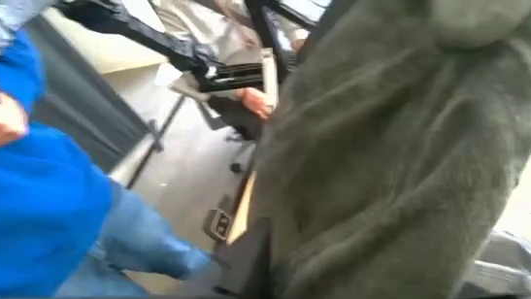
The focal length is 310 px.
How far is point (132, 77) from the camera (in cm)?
333.7
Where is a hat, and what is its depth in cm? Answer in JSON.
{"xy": [400, 166], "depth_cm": 7.5}
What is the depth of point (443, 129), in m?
0.070
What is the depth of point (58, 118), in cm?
195.0
